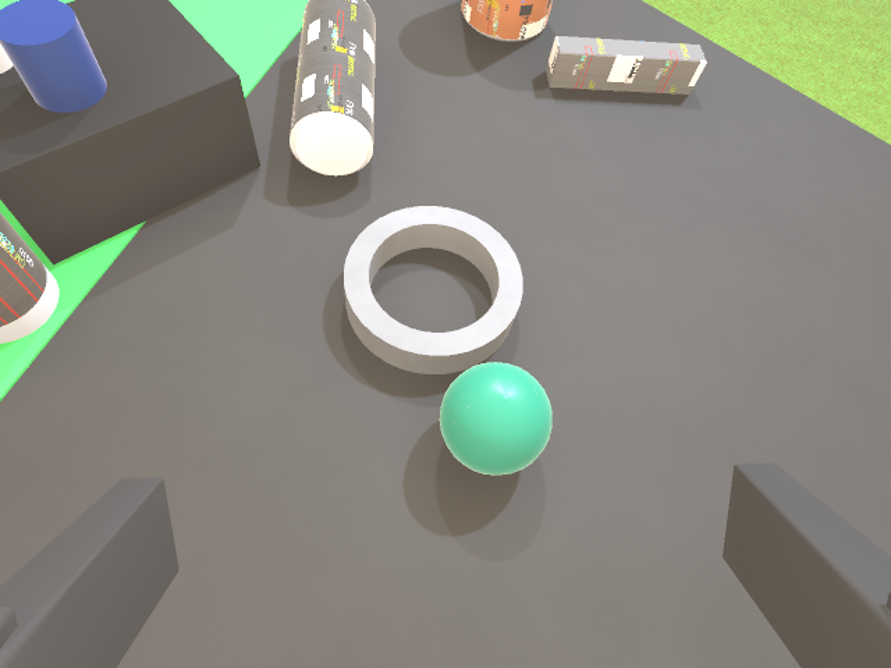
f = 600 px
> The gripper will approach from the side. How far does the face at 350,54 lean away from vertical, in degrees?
66
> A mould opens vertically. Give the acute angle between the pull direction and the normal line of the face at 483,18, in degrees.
90
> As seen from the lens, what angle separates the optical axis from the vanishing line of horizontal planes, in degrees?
61
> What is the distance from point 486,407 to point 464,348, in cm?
5.6
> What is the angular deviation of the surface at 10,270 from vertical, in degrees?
0
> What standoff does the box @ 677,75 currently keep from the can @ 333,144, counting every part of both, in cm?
13.7
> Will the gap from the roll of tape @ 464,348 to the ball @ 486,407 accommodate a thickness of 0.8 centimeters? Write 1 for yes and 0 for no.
1
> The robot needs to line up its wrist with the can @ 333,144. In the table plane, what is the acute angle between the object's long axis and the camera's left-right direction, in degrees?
87
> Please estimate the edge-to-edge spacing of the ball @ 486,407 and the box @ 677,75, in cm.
26.8
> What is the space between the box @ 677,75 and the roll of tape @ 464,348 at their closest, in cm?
17.0
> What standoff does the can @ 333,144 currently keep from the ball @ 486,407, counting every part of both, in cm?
16.7
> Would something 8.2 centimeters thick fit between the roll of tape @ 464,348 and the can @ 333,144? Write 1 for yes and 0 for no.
0
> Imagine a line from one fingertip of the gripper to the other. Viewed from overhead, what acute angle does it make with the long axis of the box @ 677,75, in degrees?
2
